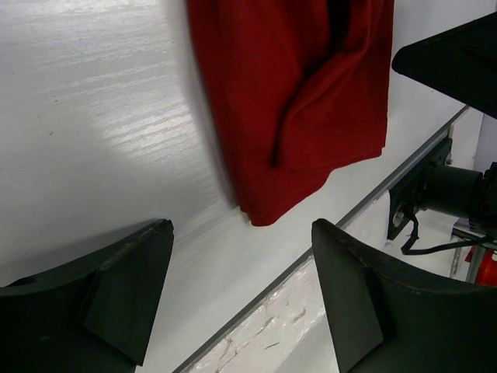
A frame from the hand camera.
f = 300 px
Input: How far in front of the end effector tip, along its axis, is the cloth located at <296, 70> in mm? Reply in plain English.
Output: Only counting the approach direction, the cloth located at <296, 70> is forward of the fingertip plane by 74mm.
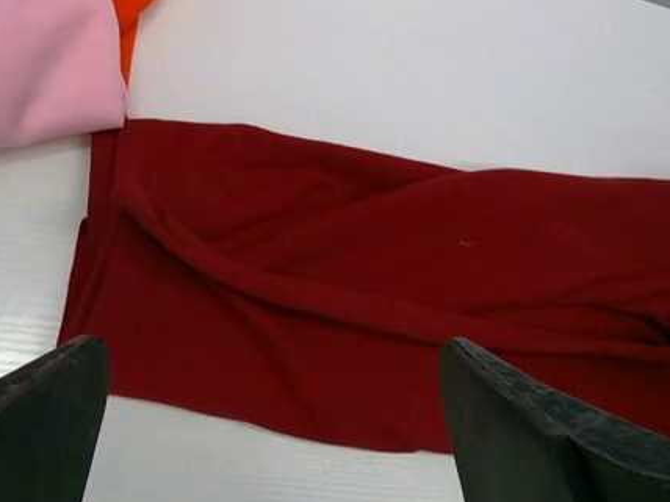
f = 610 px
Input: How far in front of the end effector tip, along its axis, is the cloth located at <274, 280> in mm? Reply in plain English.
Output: Only counting the approach direction, the cloth located at <274, 280> is forward of the fingertip plane by 140mm.
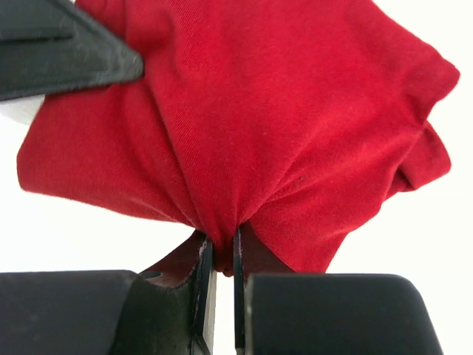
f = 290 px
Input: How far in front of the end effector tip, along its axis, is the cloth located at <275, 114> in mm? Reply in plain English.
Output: Only counting the approach direction, the cloth located at <275, 114> is forward of the fingertip plane by 34mm.
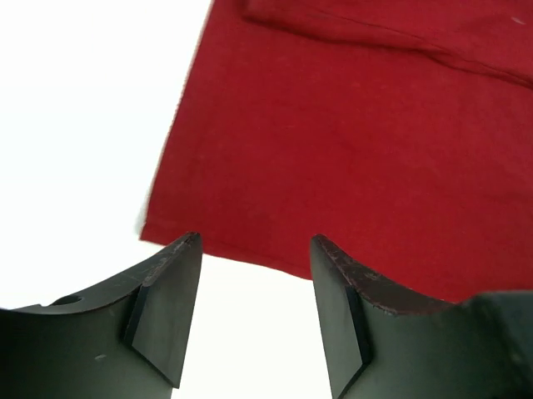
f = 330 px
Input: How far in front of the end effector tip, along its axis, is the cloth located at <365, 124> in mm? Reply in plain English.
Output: Only counting the approach direction, the cloth located at <365, 124> is forward of the fingertip plane by 133mm.
